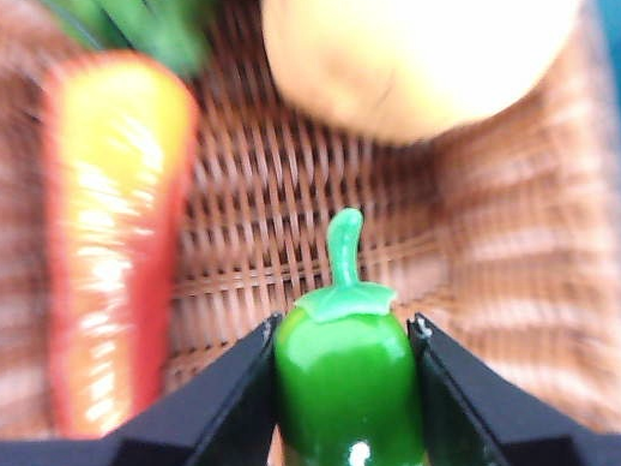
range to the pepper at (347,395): 10 cm.
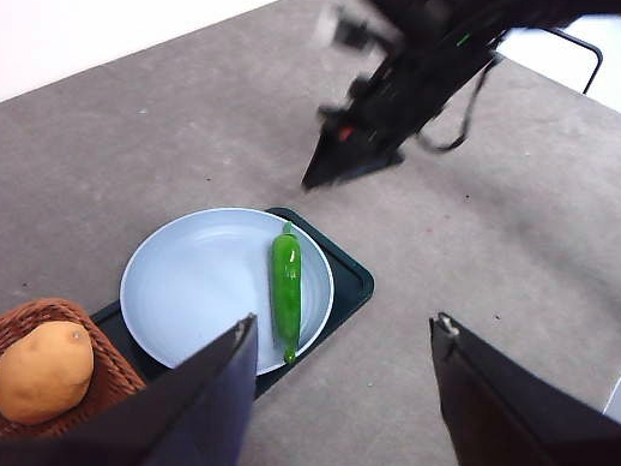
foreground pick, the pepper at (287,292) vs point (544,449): Point (544,449).
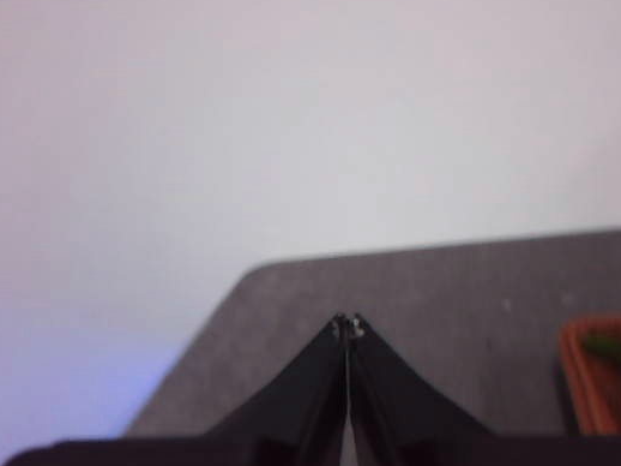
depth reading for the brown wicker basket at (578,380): 37 cm.
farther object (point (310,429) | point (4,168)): Point (4,168).
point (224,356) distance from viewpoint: 63 cm.
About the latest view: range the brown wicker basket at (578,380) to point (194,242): 63 cm.
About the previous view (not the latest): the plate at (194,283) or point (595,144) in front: The plate at (194,283).
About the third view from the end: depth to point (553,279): 15 cm.
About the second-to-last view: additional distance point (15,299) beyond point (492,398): 45 cm.
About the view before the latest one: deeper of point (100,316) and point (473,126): Point (473,126).
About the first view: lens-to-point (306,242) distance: 19 cm.
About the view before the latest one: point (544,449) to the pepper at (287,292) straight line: 47 cm.
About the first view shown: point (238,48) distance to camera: 19 cm.
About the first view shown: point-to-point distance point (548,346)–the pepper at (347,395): 9 cm.
